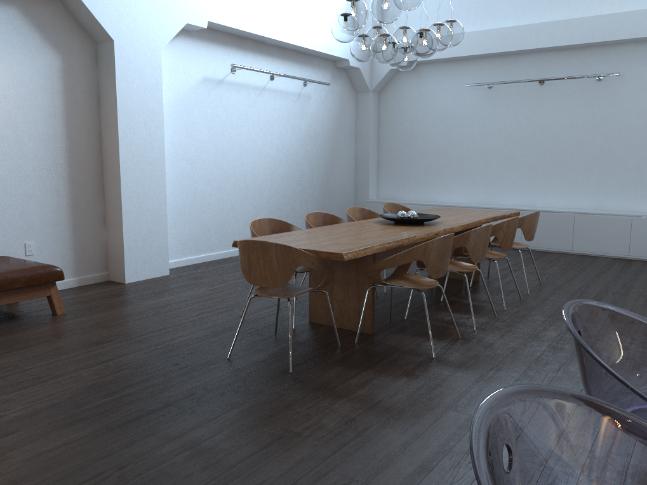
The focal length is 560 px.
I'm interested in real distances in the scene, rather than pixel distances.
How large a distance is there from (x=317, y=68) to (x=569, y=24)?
12.4ft

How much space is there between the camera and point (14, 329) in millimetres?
4479

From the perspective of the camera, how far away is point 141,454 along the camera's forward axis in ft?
8.48

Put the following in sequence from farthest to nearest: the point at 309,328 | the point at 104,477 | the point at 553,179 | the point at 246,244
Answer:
the point at 553,179
the point at 309,328
the point at 246,244
the point at 104,477

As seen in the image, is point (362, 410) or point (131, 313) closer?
point (362, 410)

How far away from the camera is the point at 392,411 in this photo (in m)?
3.04

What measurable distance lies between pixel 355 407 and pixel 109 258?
13.5 feet

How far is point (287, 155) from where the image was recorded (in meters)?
8.70

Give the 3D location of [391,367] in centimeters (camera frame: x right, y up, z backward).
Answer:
(44, -82, -368)

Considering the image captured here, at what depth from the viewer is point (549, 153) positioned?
28.5 ft

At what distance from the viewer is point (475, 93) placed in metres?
9.22

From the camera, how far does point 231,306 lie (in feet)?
17.0

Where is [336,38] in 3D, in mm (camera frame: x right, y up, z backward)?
(112, 1719, -4744)

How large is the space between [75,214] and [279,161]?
3.40m

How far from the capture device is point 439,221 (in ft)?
18.0

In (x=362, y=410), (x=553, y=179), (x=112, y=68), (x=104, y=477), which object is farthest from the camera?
(x=553, y=179)

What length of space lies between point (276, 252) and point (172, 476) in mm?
1534

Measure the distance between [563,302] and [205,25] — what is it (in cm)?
506

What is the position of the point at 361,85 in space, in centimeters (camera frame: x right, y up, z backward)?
(67, 277, -994)

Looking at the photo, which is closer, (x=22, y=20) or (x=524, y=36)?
(x=22, y=20)

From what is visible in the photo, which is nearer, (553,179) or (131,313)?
(131,313)

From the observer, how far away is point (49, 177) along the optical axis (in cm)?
564

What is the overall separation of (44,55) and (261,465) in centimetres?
478
